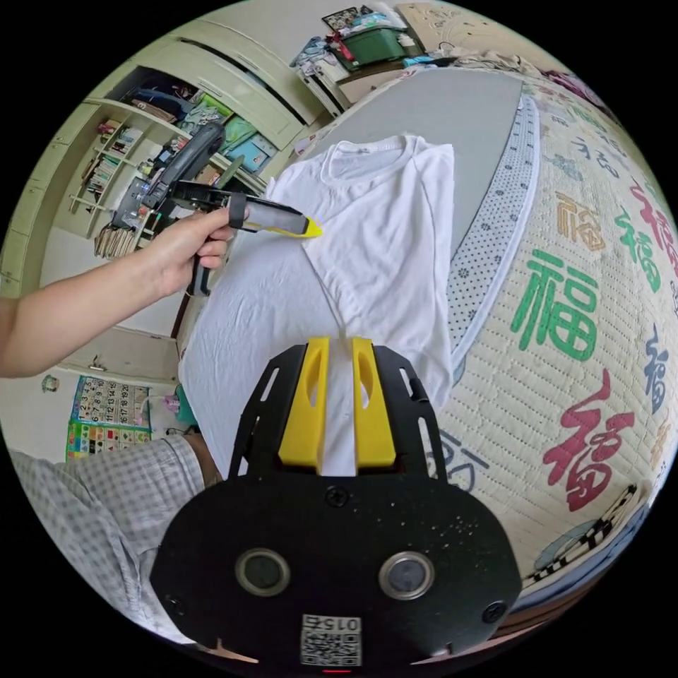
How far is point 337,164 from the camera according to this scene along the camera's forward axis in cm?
30.3

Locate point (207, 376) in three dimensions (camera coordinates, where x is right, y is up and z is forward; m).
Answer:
(-0.309, -0.073, 0.401)

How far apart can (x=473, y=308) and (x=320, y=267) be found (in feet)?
0.653

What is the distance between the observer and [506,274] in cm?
15.5

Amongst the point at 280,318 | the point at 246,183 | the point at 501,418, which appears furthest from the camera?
the point at 246,183

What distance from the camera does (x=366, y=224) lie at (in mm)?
240

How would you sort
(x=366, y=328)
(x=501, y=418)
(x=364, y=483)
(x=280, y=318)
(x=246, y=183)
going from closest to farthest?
(x=364, y=483) < (x=501, y=418) < (x=366, y=328) < (x=280, y=318) < (x=246, y=183)

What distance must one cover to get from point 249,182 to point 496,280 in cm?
230.5

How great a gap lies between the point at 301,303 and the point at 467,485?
0.969 ft

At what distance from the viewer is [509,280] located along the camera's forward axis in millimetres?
155

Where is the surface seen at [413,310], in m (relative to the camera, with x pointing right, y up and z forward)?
(0.074, 0.035, 0.194)

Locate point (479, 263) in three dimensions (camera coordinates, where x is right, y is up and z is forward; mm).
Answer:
(143, 85, 168)

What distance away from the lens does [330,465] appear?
0.214 meters

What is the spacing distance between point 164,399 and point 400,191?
7.089 feet

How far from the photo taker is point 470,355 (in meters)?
0.168

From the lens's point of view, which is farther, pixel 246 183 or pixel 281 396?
pixel 246 183

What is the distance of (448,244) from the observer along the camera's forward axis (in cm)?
18.5

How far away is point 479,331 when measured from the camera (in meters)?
0.167

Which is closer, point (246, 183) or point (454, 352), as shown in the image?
point (454, 352)

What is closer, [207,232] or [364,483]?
[364,483]

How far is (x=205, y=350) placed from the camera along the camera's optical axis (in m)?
0.425

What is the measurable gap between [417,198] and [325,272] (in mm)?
159

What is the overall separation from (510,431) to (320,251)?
31.7 cm
